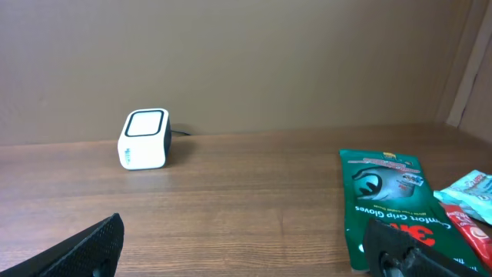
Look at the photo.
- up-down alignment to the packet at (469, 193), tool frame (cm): down 14.2
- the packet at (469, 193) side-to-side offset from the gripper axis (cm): right 31.2
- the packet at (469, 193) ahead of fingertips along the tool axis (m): 0.211
